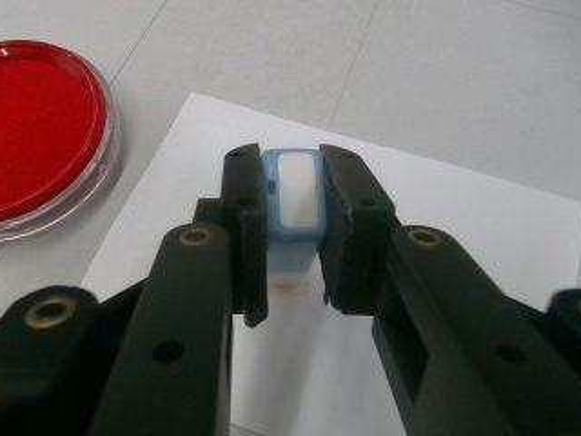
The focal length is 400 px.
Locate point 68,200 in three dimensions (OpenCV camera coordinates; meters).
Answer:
(-0.076, -0.006, 0.128)

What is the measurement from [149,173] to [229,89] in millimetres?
48

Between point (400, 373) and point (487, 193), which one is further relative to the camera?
point (487, 193)

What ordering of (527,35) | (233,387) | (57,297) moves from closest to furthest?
(57,297), (233,387), (527,35)

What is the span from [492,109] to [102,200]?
0.510 ft

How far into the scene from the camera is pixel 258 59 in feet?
0.547

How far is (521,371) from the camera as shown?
52 millimetres

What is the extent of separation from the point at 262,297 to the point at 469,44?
15.2 cm

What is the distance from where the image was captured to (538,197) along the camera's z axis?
0.149 metres

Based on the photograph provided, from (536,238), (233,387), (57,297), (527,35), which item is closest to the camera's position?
(57,297)

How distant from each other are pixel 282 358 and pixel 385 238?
2.24 inches

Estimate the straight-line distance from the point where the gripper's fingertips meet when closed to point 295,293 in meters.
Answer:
0.037

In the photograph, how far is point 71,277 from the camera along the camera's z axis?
0.126m

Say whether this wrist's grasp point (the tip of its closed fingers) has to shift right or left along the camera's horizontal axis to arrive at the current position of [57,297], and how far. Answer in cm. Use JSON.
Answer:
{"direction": "left", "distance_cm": 3.5}

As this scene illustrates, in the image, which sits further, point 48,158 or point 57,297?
point 48,158

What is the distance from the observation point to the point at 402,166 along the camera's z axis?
15.1cm

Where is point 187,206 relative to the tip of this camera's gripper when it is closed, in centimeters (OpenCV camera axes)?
(-3.4, 0.0, 3.1)

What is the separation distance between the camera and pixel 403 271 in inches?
2.93

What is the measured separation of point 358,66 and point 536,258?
9.9 cm

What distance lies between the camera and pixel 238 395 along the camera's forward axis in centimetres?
11.6

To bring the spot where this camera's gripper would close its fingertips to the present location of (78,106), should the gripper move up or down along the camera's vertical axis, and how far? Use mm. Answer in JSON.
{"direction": "up", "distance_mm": 36}

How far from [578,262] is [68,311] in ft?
0.510

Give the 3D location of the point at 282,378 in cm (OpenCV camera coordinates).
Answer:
(-0.3, 4.9, 11.9)

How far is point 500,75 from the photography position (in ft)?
0.560

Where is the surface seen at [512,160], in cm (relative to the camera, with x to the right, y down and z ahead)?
(8.4, -2.2, 15.5)

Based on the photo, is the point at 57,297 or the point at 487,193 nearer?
the point at 57,297

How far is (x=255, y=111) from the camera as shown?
156mm
